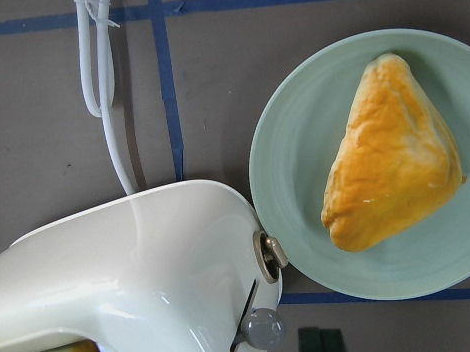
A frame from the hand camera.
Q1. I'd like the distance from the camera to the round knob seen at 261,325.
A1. Along the camera's viewing axis, the round knob seen at 261,325 is 0.245 m out.

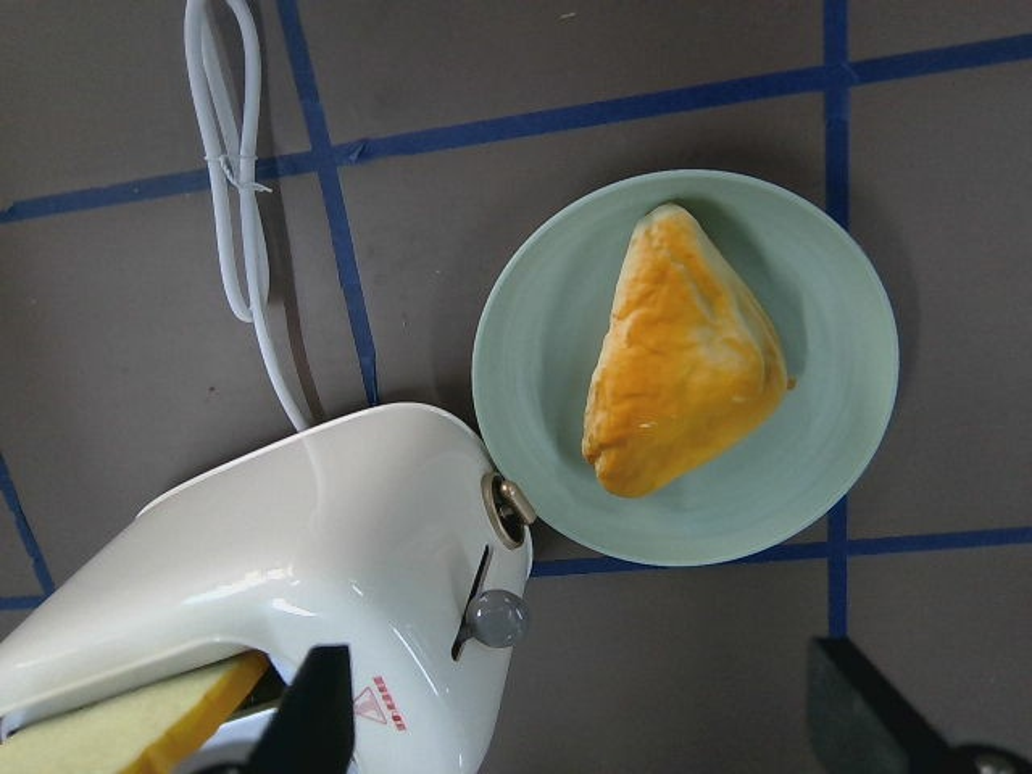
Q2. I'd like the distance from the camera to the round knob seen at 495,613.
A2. Along the camera's viewing axis, the round knob seen at 495,613 is 0.280 m out.

